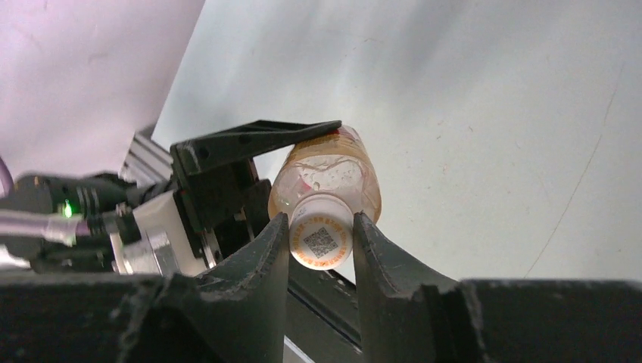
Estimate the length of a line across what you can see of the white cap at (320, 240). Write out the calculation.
Real span ≈ 3.4 cm
Endpoints: (320, 269), (322, 194)
Apparent span = √((322 − 320)² + (269 − 194)²) = 75 px
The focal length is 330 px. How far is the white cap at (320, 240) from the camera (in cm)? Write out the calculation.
Depth = focal length × real span ÷ apparent span = 330 × 3.4 ÷ 75 = 15.0 cm
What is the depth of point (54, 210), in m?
0.200
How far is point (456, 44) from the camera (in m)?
0.400
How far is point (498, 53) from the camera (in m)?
0.377
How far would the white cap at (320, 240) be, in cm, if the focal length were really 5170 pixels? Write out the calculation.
Depth = focal length × real span ÷ apparent span = 5170 × 3.4 ÷ 75 = 234.4 cm
